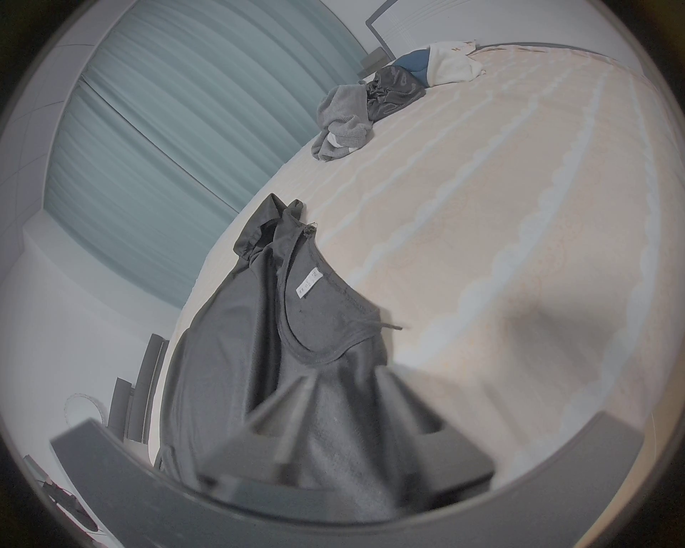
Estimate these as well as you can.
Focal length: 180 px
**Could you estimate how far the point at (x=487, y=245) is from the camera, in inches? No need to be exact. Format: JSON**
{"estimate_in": 4}

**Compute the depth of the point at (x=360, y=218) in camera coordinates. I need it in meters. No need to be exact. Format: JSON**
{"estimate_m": 0.19}

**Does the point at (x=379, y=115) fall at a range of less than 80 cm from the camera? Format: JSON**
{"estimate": true}

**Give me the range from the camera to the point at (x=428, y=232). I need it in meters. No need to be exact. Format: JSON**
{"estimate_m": 0.13}

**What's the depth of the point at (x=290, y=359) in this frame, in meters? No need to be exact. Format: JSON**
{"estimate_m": 0.14}

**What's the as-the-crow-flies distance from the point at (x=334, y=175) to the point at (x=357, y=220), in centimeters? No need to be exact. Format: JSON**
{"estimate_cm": 17}

